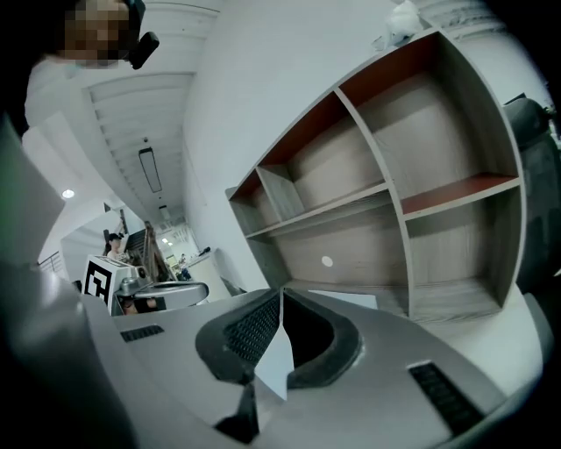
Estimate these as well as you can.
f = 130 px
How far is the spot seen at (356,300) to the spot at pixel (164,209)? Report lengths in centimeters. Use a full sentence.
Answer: In the real scene, the spot seen at (356,300) and the spot at pixel (164,209) are separated by 451.8 cm, point to point.
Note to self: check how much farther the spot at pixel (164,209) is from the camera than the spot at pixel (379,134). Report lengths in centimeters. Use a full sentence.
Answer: Subtracting the depth of the spot at pixel (379,134) from that of the spot at pixel (164,209) gives 283.0 cm.
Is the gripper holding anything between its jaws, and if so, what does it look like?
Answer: Apparently nothing; its jaws look empty.
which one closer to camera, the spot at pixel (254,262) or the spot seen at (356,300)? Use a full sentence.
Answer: Of the two, the spot at pixel (254,262) and the spot seen at (356,300), the one nearest the camera is the spot seen at (356,300).
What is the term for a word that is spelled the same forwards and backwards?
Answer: A palindrome.
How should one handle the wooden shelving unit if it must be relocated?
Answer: It should be emptied and lifted by its sturdy outer frame, preferably by two people, rather than by its inner dividers.
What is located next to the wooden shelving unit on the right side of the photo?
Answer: A dark object resembling a black chair is next to the shelving unit on the right.
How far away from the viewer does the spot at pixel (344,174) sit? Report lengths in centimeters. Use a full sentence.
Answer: The spot at pixel (344,174) sits 36.1 cm from the camera.
